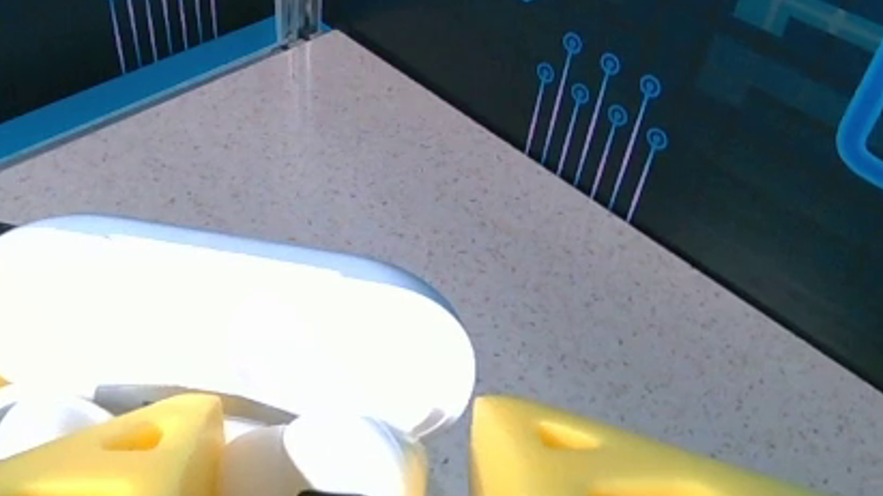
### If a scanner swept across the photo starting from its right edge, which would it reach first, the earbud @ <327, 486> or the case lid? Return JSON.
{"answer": "the earbud"}

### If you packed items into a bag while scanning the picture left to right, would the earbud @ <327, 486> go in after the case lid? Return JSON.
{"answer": "yes"}

